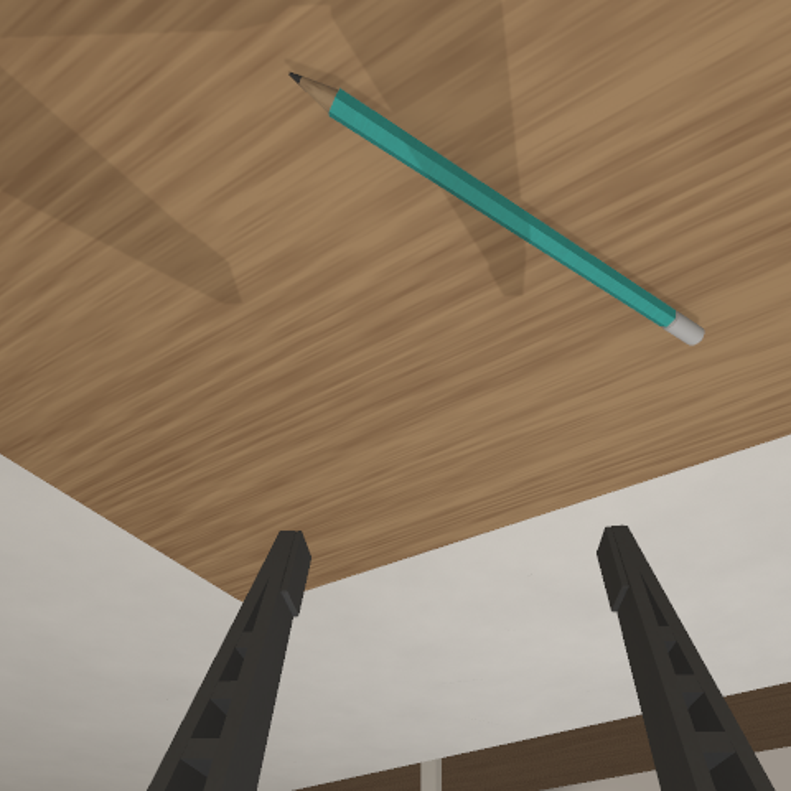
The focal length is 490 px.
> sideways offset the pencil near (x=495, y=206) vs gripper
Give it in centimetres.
Right: 1.2 cm
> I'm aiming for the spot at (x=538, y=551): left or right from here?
Right
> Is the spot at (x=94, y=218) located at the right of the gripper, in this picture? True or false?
False
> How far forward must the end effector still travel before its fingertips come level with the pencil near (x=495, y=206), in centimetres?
About 6.8 cm
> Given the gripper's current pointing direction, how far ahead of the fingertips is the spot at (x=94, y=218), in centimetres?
About 7.4 cm
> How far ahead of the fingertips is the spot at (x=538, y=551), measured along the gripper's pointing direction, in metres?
About 0.070 m
